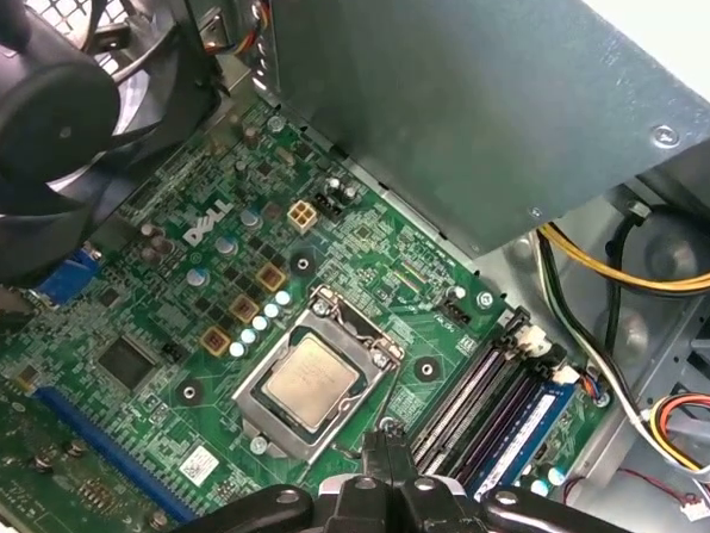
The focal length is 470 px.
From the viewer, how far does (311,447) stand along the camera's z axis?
0.204 m

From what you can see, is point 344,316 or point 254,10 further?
point 344,316

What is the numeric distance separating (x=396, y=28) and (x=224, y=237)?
11.8cm

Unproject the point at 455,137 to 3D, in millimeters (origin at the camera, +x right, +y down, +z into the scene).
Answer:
(35, -45, 164)

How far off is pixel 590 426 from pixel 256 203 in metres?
0.191

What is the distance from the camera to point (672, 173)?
241 millimetres

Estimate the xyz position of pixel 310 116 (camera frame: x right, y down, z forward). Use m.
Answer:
(-0.022, -0.075, 0.234)

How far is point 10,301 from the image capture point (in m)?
0.194

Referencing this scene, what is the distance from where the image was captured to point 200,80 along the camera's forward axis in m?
0.158

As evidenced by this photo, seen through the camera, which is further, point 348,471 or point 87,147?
point 348,471

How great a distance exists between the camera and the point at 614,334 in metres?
0.237

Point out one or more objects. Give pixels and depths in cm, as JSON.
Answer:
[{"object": "motherboard", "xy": [156, 320], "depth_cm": 21.1}, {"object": "cpu", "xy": [312, 383], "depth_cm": 20.7}]

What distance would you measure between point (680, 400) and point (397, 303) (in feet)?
0.419

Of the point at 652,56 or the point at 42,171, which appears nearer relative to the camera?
the point at 652,56

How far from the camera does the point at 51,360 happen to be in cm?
20.3

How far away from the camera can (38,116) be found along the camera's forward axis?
113 mm

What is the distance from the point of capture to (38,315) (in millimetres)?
206

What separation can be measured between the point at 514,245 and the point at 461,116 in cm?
11.0
